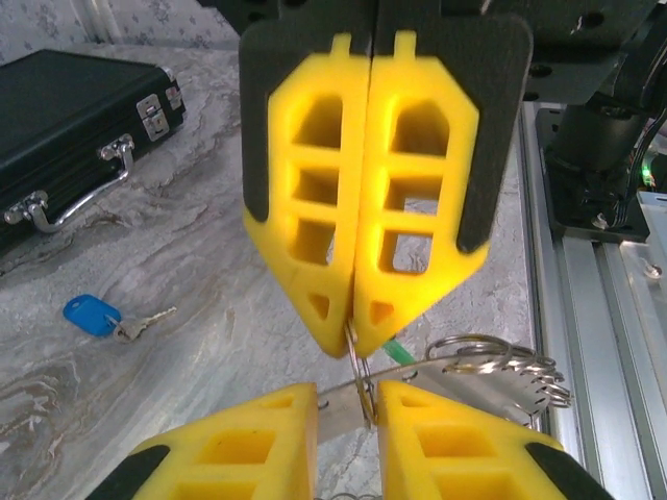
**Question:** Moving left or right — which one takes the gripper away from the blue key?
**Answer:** right

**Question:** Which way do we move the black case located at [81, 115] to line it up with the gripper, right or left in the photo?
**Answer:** right

